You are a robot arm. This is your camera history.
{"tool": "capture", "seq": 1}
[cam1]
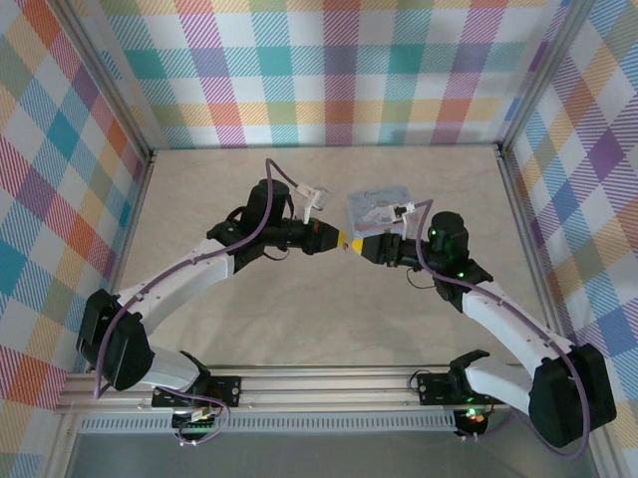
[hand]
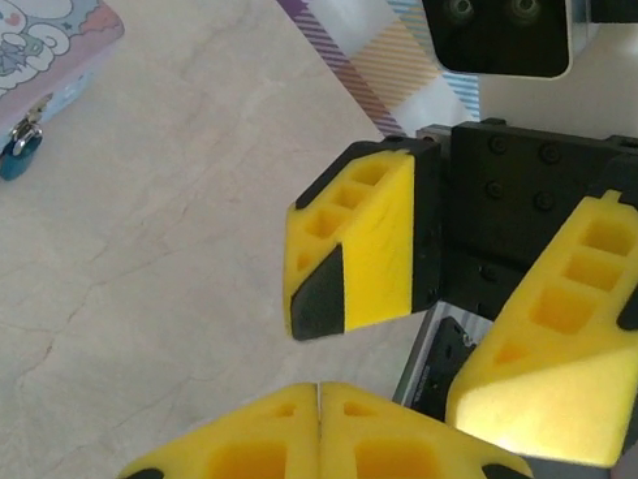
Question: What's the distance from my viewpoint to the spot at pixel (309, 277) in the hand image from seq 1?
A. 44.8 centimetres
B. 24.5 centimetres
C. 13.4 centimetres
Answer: C.

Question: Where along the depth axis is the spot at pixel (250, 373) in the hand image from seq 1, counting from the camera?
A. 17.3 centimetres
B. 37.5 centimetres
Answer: B.

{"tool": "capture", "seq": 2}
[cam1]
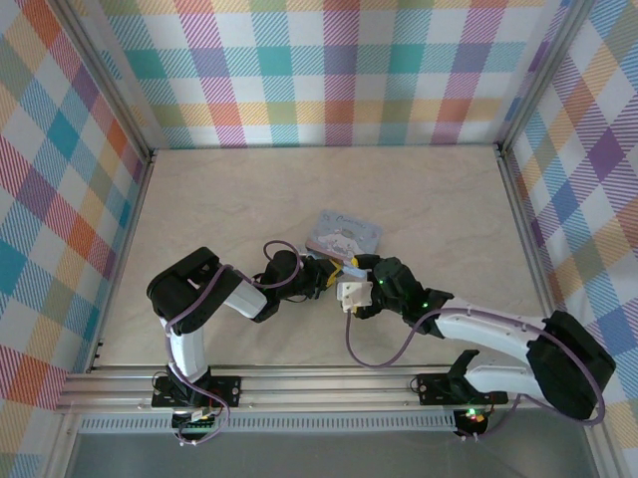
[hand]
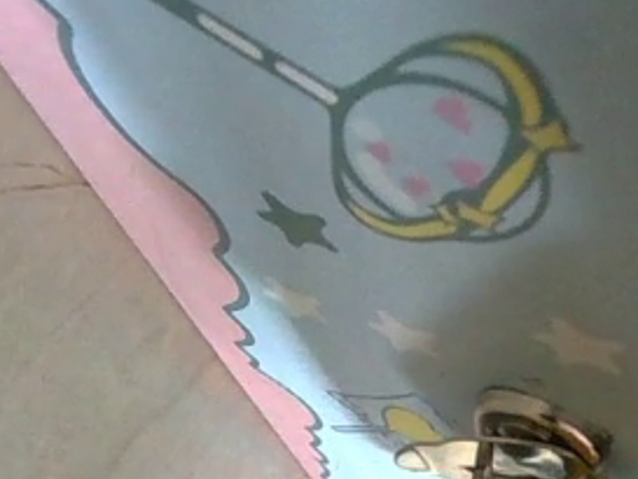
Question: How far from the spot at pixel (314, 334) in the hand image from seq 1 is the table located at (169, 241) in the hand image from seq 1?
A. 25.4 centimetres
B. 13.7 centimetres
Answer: A.

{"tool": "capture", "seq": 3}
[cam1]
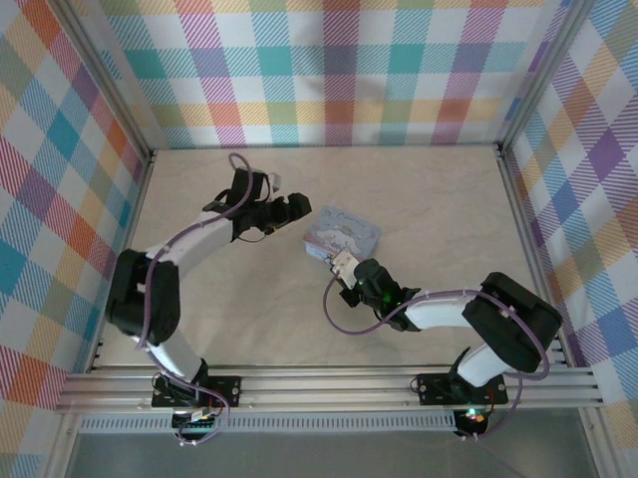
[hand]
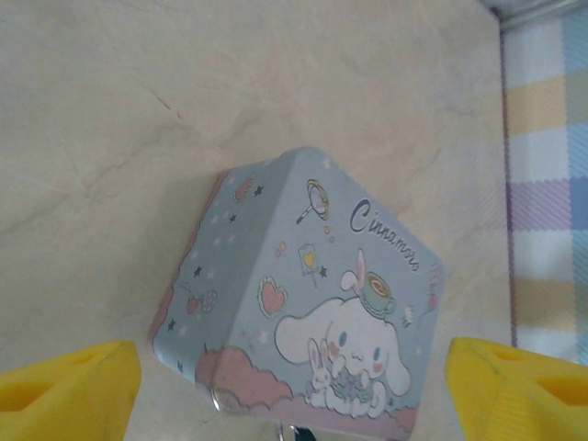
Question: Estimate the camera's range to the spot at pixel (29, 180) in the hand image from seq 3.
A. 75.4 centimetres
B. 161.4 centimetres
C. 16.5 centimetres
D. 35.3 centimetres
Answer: C.

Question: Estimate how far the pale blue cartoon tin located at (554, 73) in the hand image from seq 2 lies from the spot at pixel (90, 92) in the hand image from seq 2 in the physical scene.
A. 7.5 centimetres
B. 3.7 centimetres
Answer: B.

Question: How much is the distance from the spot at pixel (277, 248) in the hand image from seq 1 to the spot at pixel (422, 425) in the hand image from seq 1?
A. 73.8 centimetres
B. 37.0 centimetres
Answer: B.

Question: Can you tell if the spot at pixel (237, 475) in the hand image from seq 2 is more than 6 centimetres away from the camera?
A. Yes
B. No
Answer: A.

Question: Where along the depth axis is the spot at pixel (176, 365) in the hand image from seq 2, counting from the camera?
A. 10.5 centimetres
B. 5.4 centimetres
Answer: A.

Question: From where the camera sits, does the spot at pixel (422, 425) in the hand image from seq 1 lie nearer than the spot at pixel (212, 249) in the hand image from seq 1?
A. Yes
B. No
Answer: A.

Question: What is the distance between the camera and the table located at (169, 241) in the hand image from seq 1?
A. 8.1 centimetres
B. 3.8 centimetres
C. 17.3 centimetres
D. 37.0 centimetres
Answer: D.

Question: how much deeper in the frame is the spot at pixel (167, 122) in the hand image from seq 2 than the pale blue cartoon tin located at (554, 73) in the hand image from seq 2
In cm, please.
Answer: 2.3 centimetres

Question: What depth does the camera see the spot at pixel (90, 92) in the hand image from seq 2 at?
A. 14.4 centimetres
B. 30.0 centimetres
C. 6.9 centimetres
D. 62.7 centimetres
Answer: C.

